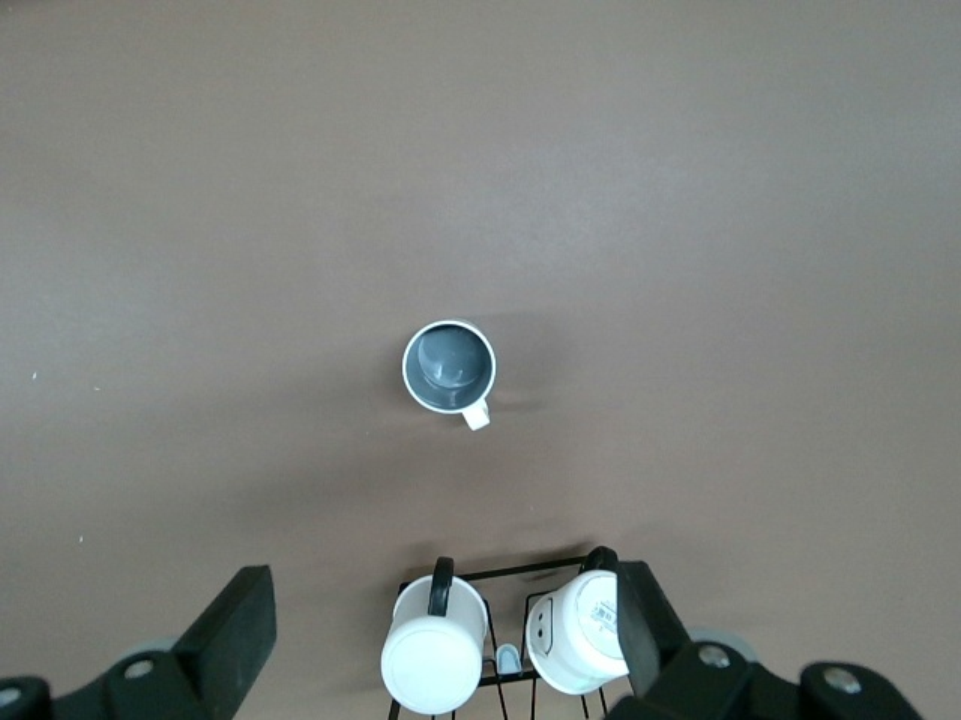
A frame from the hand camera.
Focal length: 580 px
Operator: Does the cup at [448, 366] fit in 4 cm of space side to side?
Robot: nope
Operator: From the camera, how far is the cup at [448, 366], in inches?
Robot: 23.5 in
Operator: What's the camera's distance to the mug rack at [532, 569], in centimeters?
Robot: 63.0 cm
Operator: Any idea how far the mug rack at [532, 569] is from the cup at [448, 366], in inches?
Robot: 9.4 in
